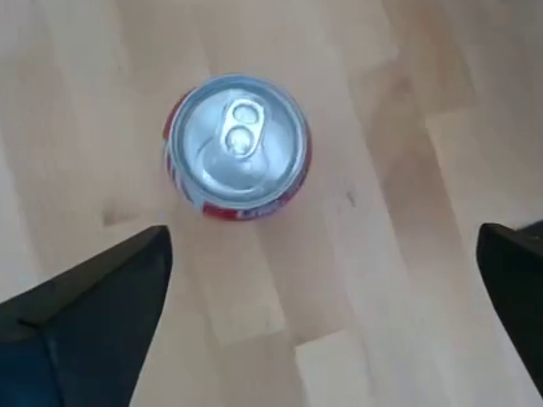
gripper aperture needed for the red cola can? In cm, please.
5.7 cm
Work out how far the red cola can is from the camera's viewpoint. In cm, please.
15.9 cm
